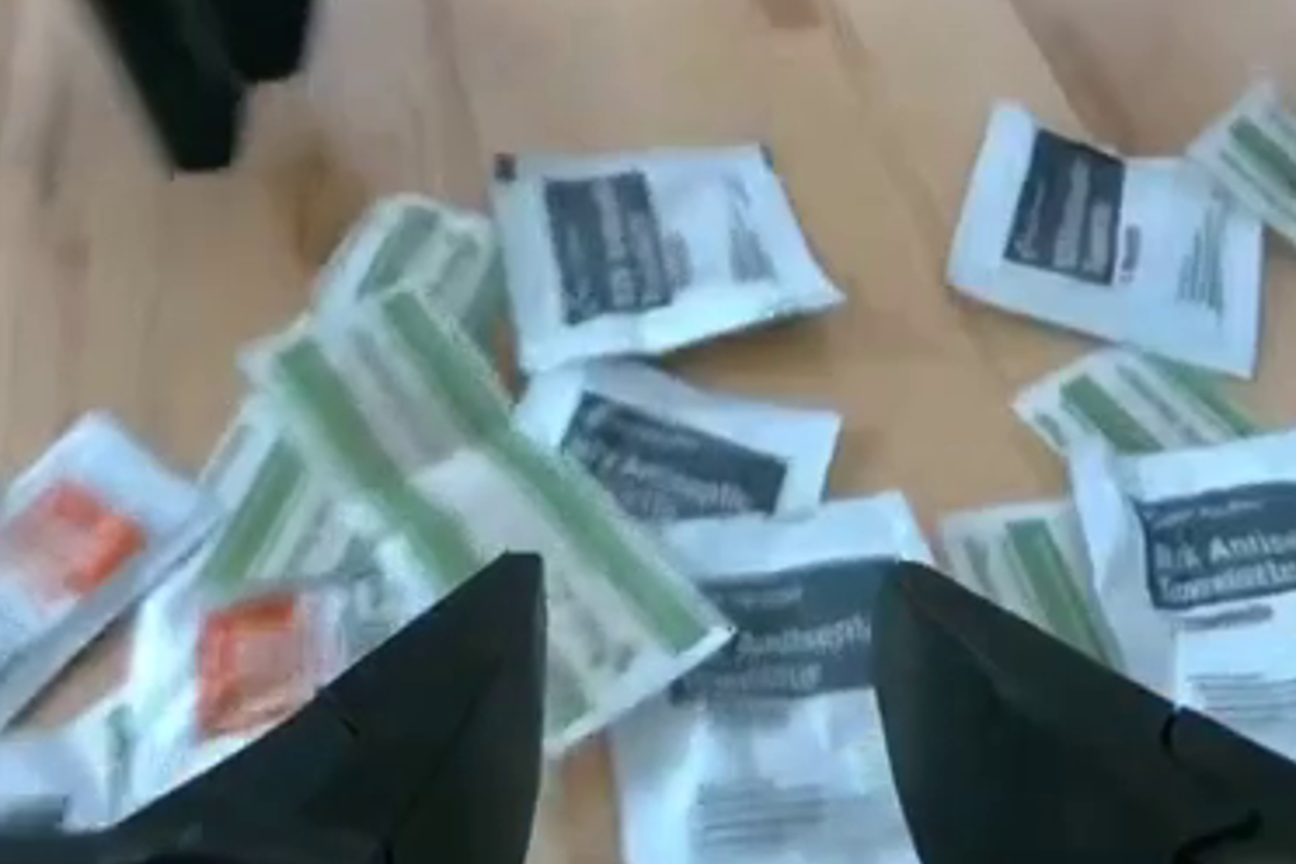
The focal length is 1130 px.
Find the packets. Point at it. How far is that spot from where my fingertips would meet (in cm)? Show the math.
Where the fingertips would meet: at (731, 624), depth ≈ 11.0 cm
Packets: at (656, 245), depth ≈ 21.0 cm
Forward = object depth - fingertip depth = 21.0 - 11.0 = 10.0 cm
Right of the fingertips ≈ -0.5 cm
Down from the fingertips ≈ -5.3 cm
Distance = √(forward² + right² + down²) = √(10.0² + (-0.5)² + (-5.3)²) = 11.3 cm
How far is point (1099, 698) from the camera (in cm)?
7.6
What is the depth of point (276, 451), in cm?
18.7
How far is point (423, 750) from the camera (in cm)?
6.7
